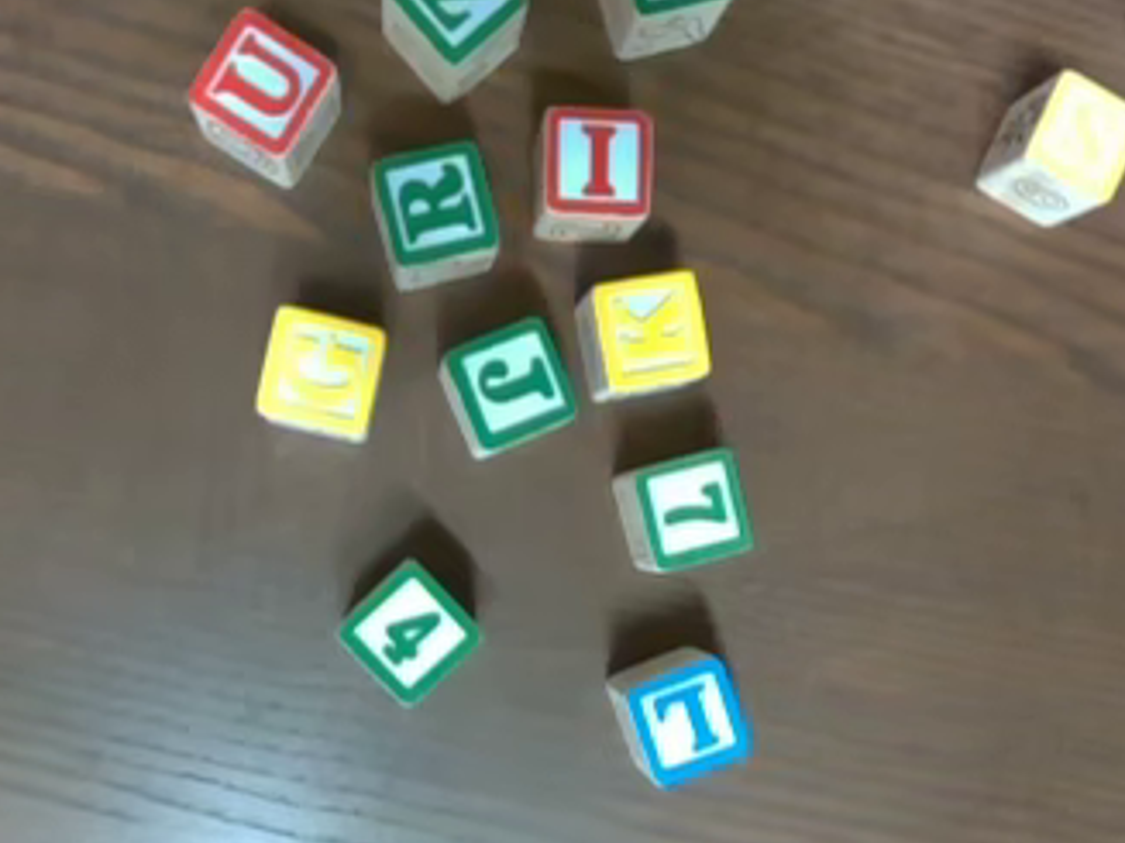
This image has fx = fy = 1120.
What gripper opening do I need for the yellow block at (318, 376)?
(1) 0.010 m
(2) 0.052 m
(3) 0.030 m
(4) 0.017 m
3

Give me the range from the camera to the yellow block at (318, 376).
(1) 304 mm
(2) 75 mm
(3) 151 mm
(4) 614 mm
1

